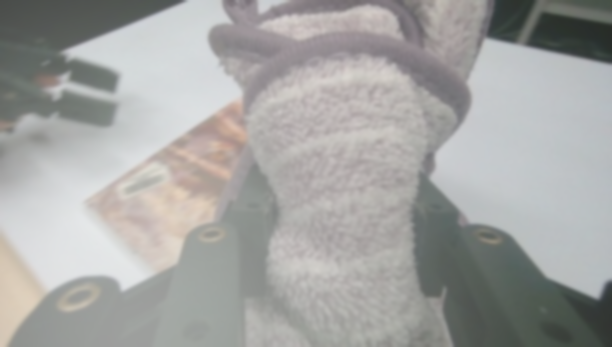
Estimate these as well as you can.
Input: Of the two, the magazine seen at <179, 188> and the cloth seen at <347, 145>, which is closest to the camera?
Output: The cloth.
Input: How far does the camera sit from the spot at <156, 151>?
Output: 0.288 m.
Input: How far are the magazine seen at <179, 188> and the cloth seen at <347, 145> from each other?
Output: 0.205 m.
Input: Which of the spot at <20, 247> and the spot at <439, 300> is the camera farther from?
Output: The spot at <20, 247>.
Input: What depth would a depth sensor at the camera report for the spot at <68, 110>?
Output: 0.245 m.
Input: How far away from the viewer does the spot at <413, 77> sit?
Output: 0.081 m.
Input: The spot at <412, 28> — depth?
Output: 0.095 m.
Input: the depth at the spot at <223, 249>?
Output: 0.064 m.
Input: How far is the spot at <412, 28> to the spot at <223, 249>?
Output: 0.084 m.
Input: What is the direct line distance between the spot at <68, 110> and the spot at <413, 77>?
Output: 0.272 m.
